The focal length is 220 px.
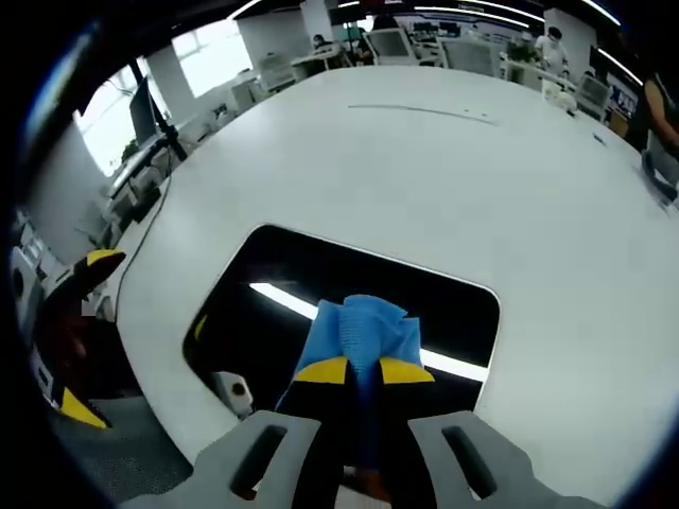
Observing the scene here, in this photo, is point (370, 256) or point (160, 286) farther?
point (160, 286)

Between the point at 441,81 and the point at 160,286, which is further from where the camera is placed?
the point at 441,81

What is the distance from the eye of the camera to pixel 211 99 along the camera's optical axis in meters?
2.987

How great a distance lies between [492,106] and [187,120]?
198.14 inches

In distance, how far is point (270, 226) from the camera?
210mm

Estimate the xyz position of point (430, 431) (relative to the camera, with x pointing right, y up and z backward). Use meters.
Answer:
(0.023, -0.051, -0.049)

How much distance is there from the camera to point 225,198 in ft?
0.889

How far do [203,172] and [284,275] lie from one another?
36.9 cm

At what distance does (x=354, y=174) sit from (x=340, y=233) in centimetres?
8.7

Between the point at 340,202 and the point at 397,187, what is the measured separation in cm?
5.9

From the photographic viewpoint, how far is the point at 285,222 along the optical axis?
21.5cm

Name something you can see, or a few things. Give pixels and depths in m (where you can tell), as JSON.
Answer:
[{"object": "white table", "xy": [424, 159], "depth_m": 0.233}, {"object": "dark rectangular mirror", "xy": [276, 281]}]

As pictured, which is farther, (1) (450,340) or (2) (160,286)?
(2) (160,286)

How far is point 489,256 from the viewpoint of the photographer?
0.506 ft

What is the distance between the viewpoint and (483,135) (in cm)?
25.5

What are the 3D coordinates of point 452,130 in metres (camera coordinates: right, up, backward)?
(0.149, 0.192, -0.268)

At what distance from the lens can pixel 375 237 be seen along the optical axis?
0.184 metres

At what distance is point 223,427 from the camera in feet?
0.374
